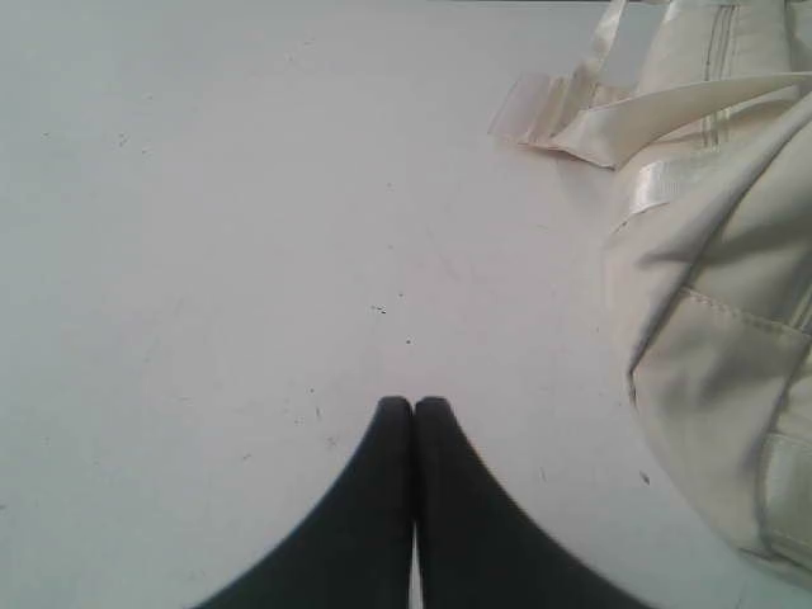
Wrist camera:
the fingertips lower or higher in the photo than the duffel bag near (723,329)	lower
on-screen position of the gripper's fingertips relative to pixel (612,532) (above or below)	above
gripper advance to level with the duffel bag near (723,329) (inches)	4.1
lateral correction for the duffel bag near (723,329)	right
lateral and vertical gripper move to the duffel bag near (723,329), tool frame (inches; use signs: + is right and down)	(4.5, 1.0)
